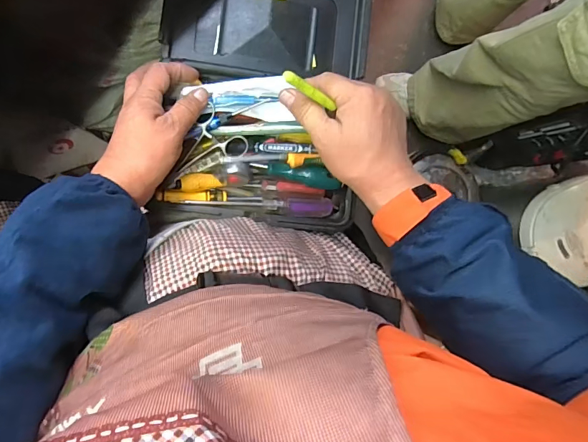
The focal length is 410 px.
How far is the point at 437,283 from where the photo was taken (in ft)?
1.20

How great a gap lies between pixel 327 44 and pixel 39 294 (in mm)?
411

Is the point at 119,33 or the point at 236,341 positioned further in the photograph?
the point at 119,33

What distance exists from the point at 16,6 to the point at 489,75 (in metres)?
0.81

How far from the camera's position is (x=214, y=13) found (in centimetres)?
46.5

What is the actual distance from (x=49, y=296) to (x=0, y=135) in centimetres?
75.2

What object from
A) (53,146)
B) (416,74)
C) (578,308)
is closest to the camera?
(578,308)

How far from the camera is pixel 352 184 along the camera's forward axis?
39.1 centimetres

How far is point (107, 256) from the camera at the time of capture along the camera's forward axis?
1.013 ft

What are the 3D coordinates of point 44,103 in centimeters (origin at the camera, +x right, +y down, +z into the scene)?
(-53.5, -25.1, 81.2)

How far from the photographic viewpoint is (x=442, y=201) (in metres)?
0.38

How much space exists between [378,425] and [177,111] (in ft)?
1.03

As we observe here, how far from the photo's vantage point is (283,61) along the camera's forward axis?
0.48 metres

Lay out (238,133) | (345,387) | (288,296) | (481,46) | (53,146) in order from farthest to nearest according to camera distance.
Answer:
(53,146) → (481,46) → (238,133) → (288,296) → (345,387)

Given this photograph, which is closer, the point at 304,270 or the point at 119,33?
the point at 304,270

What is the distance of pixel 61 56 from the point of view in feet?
2.41

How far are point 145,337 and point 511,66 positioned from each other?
2.212ft

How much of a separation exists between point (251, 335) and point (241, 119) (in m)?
0.26

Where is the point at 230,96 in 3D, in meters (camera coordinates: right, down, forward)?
(-0.069, -0.134, 0.426)

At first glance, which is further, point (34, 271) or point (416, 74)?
point (416, 74)

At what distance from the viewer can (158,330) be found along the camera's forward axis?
0.880 ft

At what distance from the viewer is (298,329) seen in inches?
9.97

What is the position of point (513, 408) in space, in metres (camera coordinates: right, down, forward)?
(0.097, 0.084, 0.200)
